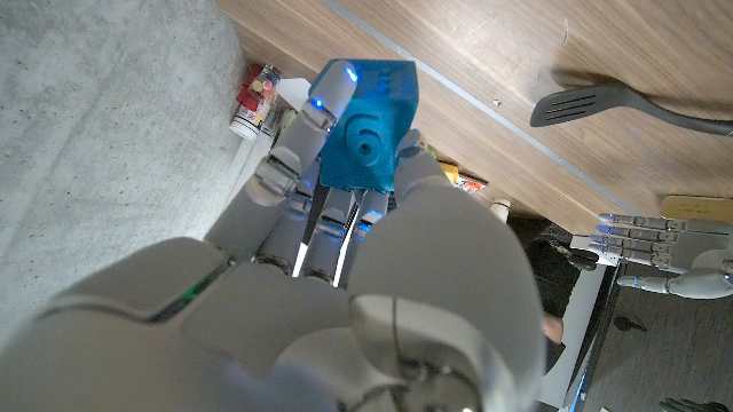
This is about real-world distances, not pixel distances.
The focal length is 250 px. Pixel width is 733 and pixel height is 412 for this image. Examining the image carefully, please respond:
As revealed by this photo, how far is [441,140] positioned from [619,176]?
1.268 feet

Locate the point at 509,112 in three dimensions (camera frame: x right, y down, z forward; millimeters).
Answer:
(295, -184, 507)

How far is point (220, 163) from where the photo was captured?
1132mm

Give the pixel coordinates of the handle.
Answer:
[667,115]

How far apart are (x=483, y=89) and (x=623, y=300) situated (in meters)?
2.130

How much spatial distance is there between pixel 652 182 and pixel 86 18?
3.300 ft

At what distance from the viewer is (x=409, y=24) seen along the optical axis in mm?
425

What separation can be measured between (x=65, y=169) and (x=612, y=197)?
1.128 m

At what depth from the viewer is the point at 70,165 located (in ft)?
1.444

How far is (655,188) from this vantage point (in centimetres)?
51.7

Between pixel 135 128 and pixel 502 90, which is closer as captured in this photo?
pixel 502 90

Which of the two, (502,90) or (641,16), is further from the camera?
(502,90)

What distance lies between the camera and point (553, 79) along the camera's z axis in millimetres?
399

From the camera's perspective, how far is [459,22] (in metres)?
0.382

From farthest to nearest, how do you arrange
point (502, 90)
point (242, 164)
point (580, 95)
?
point (242, 164) > point (502, 90) > point (580, 95)

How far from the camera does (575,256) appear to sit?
0.880 m

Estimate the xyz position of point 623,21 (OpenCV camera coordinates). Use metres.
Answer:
(0.303, -0.204, 0.294)

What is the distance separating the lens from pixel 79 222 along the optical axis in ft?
1.693
